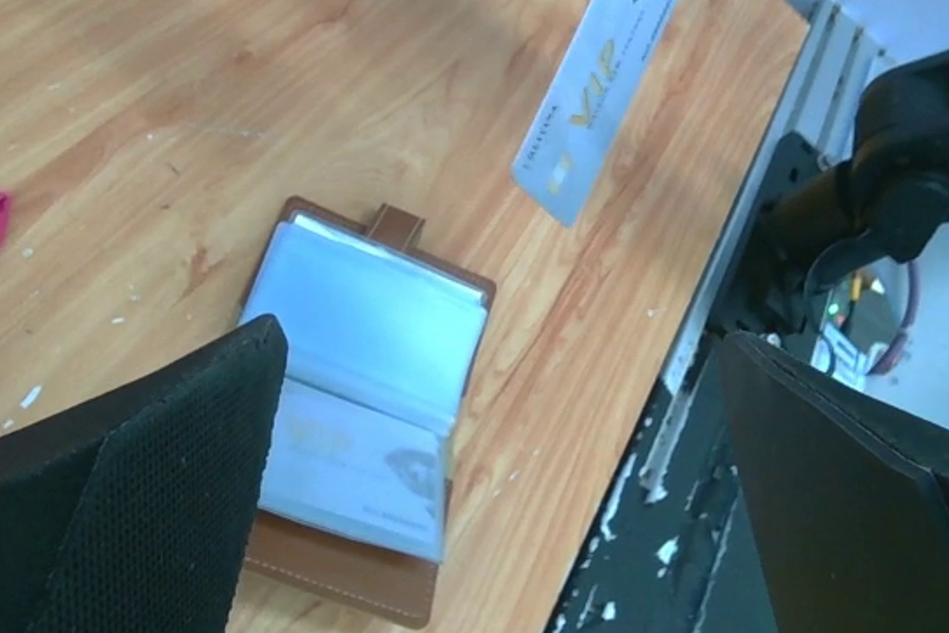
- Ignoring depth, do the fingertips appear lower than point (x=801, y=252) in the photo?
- Yes.
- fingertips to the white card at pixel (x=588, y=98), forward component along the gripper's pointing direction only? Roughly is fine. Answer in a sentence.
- In the pointing direction, the distance still to close between the jaws and the white card at pixel (x=588, y=98) is 8 centimeters.
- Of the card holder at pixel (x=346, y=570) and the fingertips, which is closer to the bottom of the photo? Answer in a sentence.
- The card holder at pixel (x=346, y=570) is closer to the bottom edge than the fingertips.
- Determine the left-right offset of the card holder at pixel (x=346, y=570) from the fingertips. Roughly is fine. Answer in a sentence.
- For the fingers to line up with the card holder, the hand should shift 5 centimeters left.
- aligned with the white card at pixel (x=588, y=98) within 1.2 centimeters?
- no
